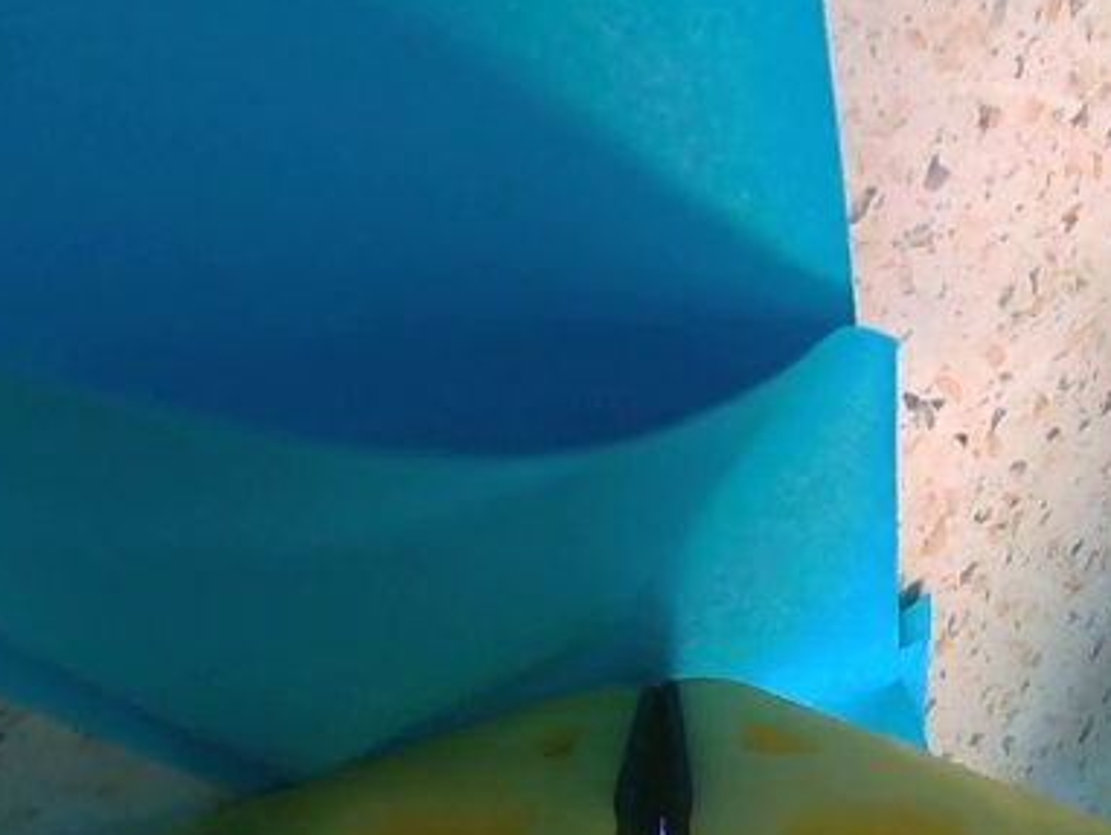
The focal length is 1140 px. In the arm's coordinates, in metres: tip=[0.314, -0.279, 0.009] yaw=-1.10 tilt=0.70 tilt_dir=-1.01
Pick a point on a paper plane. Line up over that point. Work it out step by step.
Paper plane: at (292, 53)
Going straight down, the gripper lands at: (651, 728)
Error right in the image ~ -0.023 m
Error up in the image ~ 0.059 m
Image right, in the arm's axes = (cos(yaw), sin(yaw)) = (cos(-1.10), sin(-1.10)) = (0.454, -0.891)
Image up, in the arm's axes = (-sin(yaw), cos(yaw)) = (0.891, 0.454)
Move = error right * image right + error up * image up = -0.023 * (0.454, -0.891) + 0.059 * (0.891, 0.454) = (0.042, 0.047) m
Target = tip + move = (0.314, -0.279) + (0.042, 0.047) = (0.356, -0.232) m
Distance to move = sqrt(0.042**2 + 0.047**2) = 0.063 m
Lined up before moving (within 0.02 m)? 0.063 >= 0.02, so no
